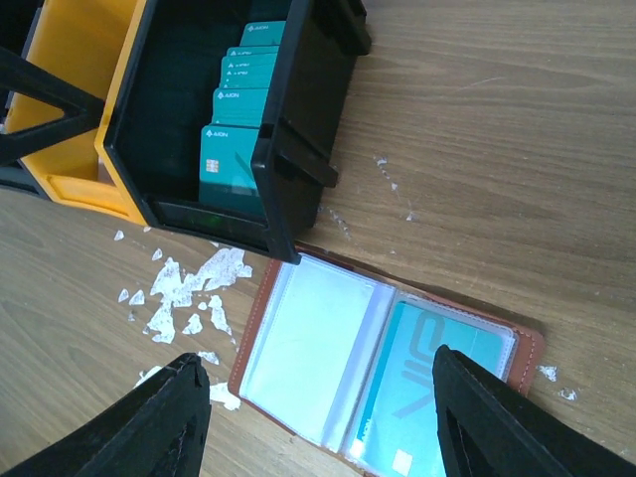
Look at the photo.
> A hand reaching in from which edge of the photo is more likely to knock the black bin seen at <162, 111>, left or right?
Left.
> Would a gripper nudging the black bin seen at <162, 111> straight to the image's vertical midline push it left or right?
Right.
